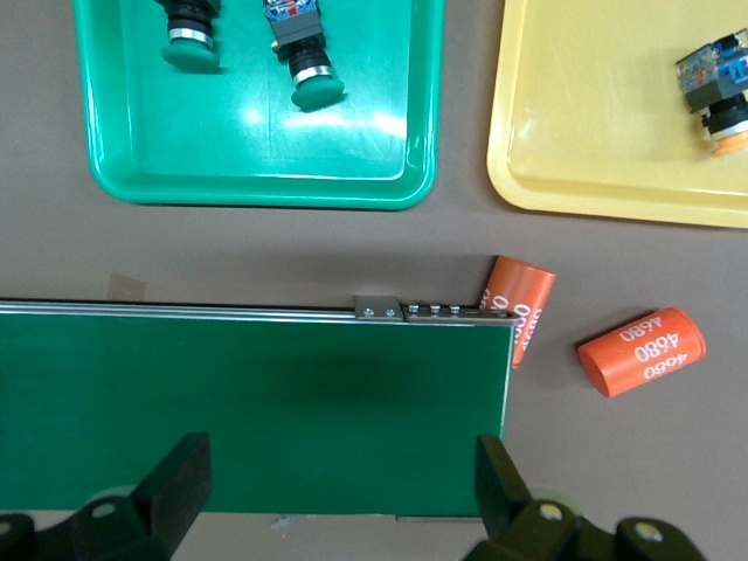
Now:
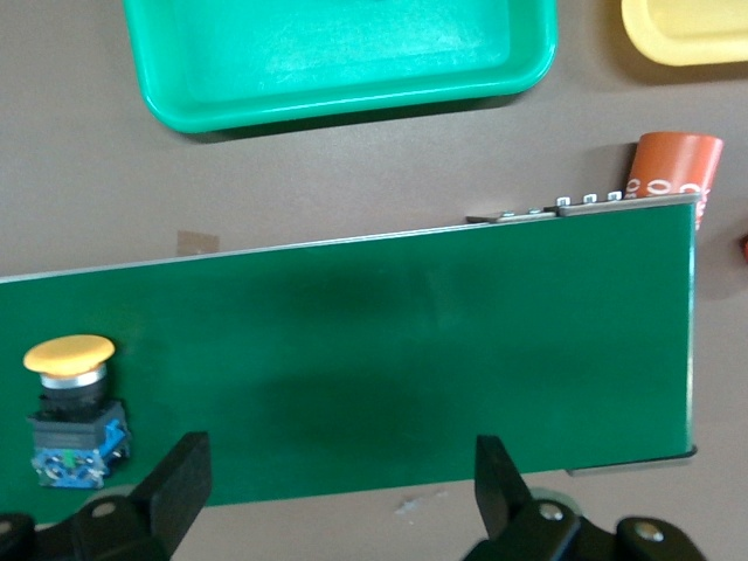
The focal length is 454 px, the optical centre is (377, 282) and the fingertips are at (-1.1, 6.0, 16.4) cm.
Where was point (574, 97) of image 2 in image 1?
[454, 213]
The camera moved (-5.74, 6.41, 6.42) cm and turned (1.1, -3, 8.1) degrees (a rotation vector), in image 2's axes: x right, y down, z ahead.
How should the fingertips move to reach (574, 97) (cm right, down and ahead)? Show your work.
Match in image 1: (454, 213)
Lens distortion: small
Without the rotation = (454, 213) rotated by (-1.1, 3, -8.1) degrees = (468, 209)
Parallax in y = 209 − 97 = 112 px
Pixels from centre = 209 − 282 = -73 px
Depth = (focal length × move down − pixels from centre × move ahead) / parallax = (454 × 6.41 − (-73) × 6.42) / 112 = (2910.14 − (-468.66)) / 112 = 3378.8 / 112 = 30.2 cm
Right of the camera ≈ 13.3 cm
Down from the camera ≈ -12.5 cm
From the fingertips = (right, down, depth) − fingertips = (13.3, -12.5, 30.2) − (-1.1, 6.0, 16.4) = (14.4, -18.5, 13.8) cm
Is that point where the fingertips would close? no
